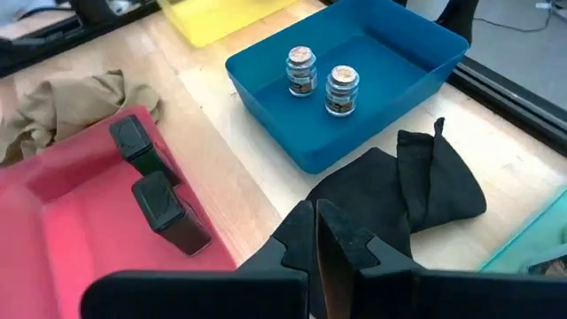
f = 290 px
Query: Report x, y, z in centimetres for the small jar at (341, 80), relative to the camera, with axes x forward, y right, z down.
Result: 33.7, 6.8, -9.6
